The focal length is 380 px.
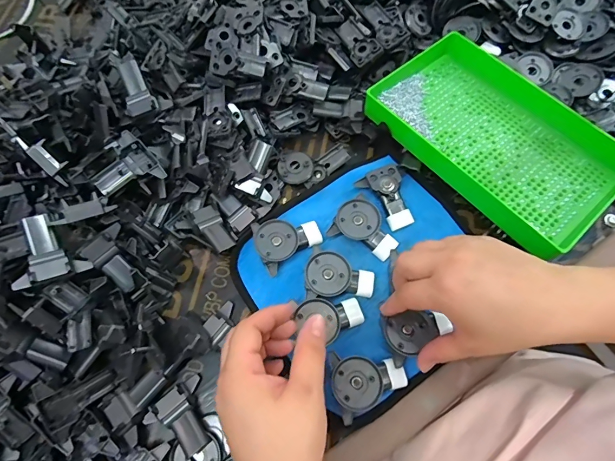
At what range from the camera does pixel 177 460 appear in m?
0.32

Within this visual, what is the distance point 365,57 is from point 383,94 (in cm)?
5.0

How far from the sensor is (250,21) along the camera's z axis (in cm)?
39.2

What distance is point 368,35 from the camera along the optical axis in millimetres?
425

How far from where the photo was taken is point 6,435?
32.7 cm

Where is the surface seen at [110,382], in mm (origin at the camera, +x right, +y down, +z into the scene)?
(-180, 138, 343)

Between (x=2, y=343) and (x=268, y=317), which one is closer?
(x=268, y=317)

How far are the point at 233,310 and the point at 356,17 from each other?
1.160ft

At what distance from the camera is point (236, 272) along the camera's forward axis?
381mm

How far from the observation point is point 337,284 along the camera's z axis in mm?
351

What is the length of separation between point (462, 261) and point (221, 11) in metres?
0.35

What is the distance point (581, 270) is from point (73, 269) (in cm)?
39.9

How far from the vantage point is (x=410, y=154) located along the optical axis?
1.319 feet

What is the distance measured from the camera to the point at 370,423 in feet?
1.07

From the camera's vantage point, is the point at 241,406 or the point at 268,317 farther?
the point at 268,317

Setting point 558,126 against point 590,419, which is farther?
point 558,126

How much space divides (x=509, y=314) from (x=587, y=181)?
229 millimetres

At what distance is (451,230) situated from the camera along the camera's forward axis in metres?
0.39

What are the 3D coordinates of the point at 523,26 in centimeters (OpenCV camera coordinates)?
(26.1, -24.6, 45.5)

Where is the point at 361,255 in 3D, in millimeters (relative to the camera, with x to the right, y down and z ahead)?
(55, 25, 380)

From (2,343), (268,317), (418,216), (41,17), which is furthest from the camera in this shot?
(41,17)

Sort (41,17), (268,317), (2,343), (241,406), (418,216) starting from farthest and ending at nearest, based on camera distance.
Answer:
(41,17)
(418,216)
(2,343)
(268,317)
(241,406)

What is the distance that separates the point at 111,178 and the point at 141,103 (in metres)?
0.09
